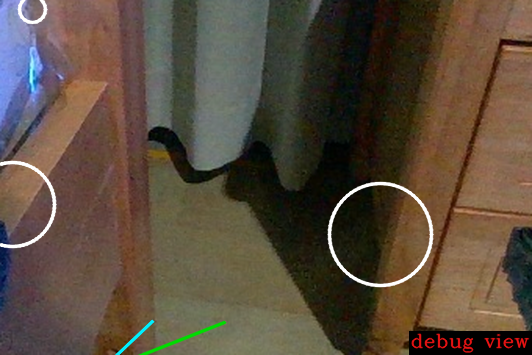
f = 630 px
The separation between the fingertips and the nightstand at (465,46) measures thirty-six centimetres.
